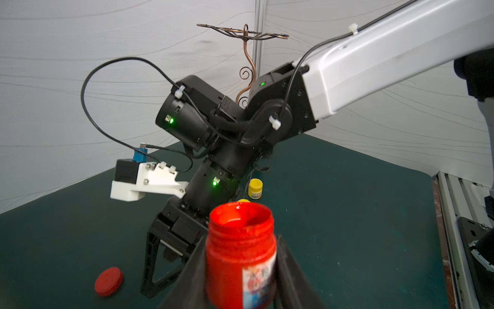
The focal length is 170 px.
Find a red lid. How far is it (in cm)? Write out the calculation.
Pixel: (108, 281)
Edge pixels: (101, 272), (115, 290)
Apparent span = sqrt((115 - 101)**2 + (290 - 272)**2) = 23 px
True span ~ 3.4 cm
Distance from the camera = focal length * true span / apparent span = 170 * 3.4 / 23 = 25.1 cm
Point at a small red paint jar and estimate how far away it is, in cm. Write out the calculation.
Pixel: (240, 242)
Edge pixels: (206, 255), (275, 255)
Apparent span = 275 - 206 = 69 px
True span ~ 2.9 cm
Distance from the camera = focal length * true span / apparent span = 170 * 2.9 / 69 = 7.1 cm
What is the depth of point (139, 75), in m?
0.478
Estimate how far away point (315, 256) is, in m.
0.308
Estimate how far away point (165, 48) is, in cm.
50.4
